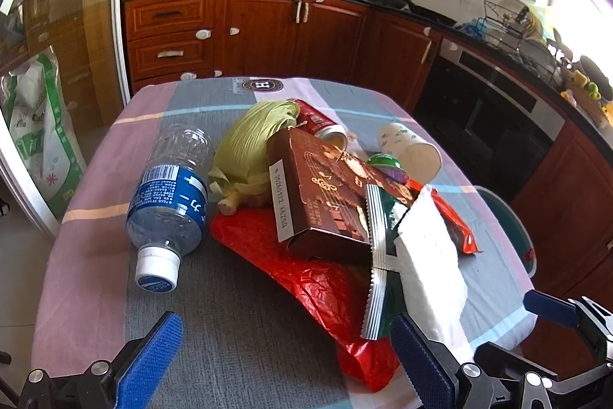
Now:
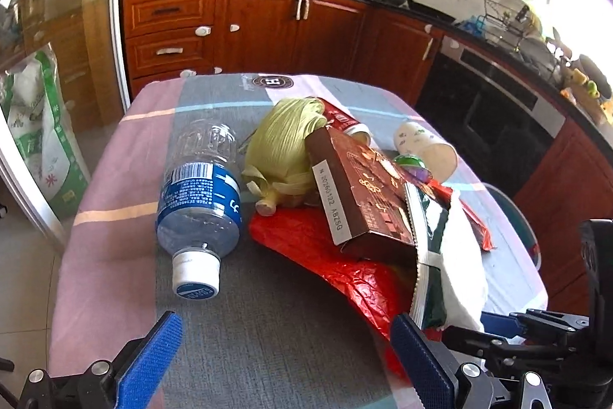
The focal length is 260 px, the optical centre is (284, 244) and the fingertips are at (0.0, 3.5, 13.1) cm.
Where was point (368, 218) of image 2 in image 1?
[312, 215]
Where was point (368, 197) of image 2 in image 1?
[318, 195]
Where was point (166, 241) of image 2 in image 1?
[136, 238]
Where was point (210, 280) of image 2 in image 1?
[167, 274]
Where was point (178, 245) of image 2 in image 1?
[145, 241]
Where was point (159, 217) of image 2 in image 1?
[128, 215]
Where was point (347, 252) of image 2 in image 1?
[293, 250]
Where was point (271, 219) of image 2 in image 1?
[231, 218]
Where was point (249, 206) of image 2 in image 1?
[215, 206]
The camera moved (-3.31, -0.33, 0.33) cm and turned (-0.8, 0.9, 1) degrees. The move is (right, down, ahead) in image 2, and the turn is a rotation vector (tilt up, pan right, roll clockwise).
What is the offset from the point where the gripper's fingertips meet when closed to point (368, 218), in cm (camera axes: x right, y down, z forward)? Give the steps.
Same point in image 1: (312, 215)
Lens distortion: small
Without the rotation = (312, 215) rotated by (0.8, -0.9, -1) degrees = (307, 211)
Disparity in x = 307 - 368 = -61 px
Pixels from centre = 307 - 284 = 23 px
Depth = (focal length * move right - pixels from centre * move ahead) / disparity = (260 * (-3.31) - 23 * 0.33) / (-61) = (-860.6 - 7.59) / (-61) = -868.19 / (-61) = 14.2 cm
Right of the camera = (x - centre x) * depth / focal length = (368 - 284) * 14.2 / 260 = 4.6 cm
Down from the camera = (y - centre y) * depth / focal length = (218 - 244) * 14.2 / 260 = -1.4 cm
From the fingertips = (right, down, depth) - fingertips = (4.6, -1.4, 14.2) - (0.0, 3.5, 13.1) = (4.6, -4.9, 1.1) cm
Would the fingertips close on that exact spot? no
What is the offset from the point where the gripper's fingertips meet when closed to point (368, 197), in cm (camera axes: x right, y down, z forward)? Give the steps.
Same point in image 1: (318, 195)
Lens distortion: small
Without the rotation = (318, 195) rotated by (0.8, -0.9, -1) degrees = (313, 191)
Disparity in x = 313 - 368 = -55 px
Pixels from centre = 313 - 284 = 29 px
Depth = (focal length * move right - pixels from centre * move ahead) / disparity = (260 * (-3.31) - 29 * 0.33) / (-55) = (-860.6 - 9.57) / (-55) = -870.17 / (-55) = 15.8 cm
Right of the camera ~ 5.3 cm
Down from the camera ~ -3.0 cm
From the fingertips = (right, down, depth) - fingertips = (5.3, -3.0, 15.8) - (0.0, 3.5, 13.1) = (5.3, -6.5, 2.7) cm
Would the fingertips close on that exact spot? no
